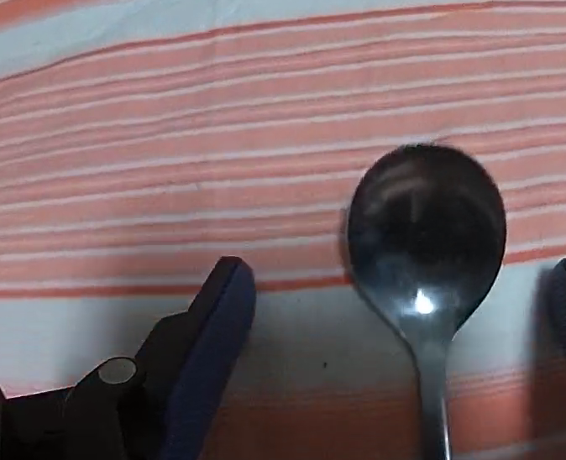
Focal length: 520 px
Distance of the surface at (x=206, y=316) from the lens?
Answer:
0.099 meters.
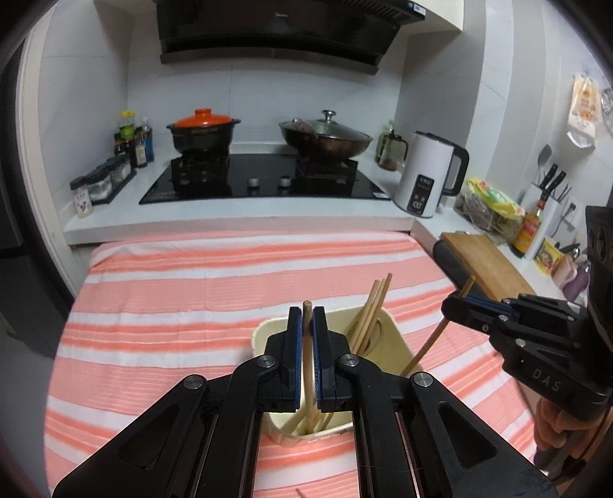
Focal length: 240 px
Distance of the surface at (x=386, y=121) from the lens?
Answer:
1.023 meters.
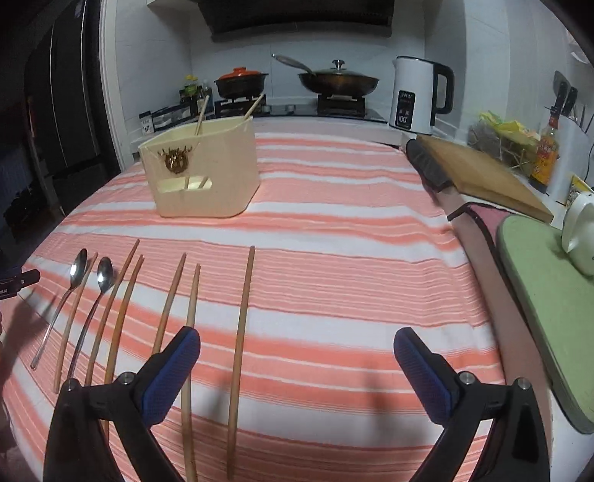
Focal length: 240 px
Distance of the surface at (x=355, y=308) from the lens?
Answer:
0.204 meters.
